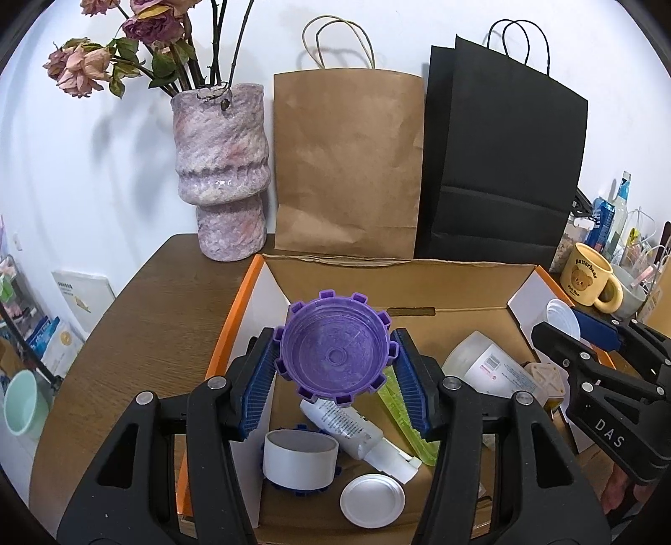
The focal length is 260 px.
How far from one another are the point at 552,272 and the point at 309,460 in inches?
19.65

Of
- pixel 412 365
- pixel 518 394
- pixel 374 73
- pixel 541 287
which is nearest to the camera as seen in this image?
pixel 518 394

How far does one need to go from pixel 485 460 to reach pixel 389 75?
0.416 m

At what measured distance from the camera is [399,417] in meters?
0.163

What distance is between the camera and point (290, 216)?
367mm

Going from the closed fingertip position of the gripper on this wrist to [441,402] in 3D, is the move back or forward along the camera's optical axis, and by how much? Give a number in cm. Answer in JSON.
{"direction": "back", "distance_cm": 6.3}

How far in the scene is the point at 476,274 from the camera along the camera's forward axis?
0.253 meters

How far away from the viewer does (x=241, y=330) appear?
17.2 cm

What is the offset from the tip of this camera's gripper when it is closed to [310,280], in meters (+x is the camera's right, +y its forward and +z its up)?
(-0.023, 0.127, 0.020)

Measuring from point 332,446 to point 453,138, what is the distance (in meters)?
0.316

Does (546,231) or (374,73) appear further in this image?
(546,231)

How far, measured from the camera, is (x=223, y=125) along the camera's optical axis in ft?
0.785

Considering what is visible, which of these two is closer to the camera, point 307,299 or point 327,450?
point 327,450

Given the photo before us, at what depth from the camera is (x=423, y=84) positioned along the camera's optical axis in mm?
266

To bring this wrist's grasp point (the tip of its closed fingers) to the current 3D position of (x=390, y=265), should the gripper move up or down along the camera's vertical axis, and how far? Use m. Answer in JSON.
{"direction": "up", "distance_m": 0.035}

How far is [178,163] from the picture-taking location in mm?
262

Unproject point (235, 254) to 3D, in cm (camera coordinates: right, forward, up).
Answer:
(-13.8, 34.5, 1.6)

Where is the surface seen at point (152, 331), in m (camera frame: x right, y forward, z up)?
(-0.204, 0.232, -0.074)

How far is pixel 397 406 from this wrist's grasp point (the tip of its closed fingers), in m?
0.093

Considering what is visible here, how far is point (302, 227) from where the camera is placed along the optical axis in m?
0.365

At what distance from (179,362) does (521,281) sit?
39.4 centimetres

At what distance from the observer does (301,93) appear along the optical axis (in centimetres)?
28.4

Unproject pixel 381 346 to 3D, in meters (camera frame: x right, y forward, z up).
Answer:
(0.021, 0.107, -0.035)

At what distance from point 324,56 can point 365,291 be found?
0.331 m

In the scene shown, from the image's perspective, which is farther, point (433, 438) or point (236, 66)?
point (236, 66)

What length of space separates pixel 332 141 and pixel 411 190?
12.2 cm

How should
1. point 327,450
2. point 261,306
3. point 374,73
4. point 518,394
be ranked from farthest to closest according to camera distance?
point 374,73, point 261,306, point 327,450, point 518,394
